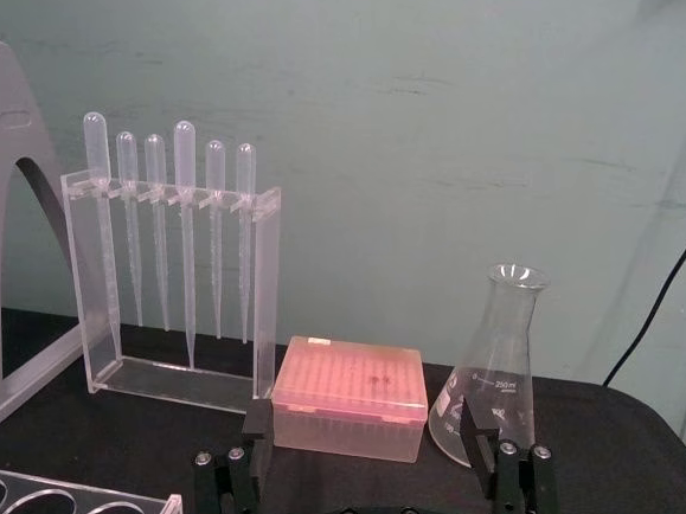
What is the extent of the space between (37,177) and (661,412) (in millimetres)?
1021

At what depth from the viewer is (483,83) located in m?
0.670

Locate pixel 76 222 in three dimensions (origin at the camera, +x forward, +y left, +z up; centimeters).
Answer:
(34.9, 20.3, 2.7)

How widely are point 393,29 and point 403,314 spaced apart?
17.60 inches

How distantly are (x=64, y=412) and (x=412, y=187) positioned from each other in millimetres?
546

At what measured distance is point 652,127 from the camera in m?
0.675

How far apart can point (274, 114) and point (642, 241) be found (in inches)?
23.83

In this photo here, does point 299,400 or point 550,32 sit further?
point 550,32

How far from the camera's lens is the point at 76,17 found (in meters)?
0.688

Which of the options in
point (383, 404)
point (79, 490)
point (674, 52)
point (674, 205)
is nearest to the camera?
point (79, 490)

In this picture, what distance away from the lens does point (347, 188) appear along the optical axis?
2.430ft

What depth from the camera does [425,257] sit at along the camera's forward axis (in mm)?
770

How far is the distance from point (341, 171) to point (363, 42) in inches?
7.31

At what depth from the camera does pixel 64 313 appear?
0.868 m

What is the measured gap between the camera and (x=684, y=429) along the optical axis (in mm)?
858

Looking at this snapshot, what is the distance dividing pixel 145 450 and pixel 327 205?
485 millimetres

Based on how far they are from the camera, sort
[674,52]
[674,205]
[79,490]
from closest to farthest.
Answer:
[79,490]
[674,52]
[674,205]

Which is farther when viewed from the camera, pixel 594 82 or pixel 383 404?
pixel 594 82

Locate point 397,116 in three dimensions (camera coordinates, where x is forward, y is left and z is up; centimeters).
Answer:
(69.5, -8.0, 20.7)

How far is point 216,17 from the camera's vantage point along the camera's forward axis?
0.671 meters

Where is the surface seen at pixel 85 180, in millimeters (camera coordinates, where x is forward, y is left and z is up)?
(352, 197, 59)

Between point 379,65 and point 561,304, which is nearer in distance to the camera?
point 379,65

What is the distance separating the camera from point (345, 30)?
0.662m
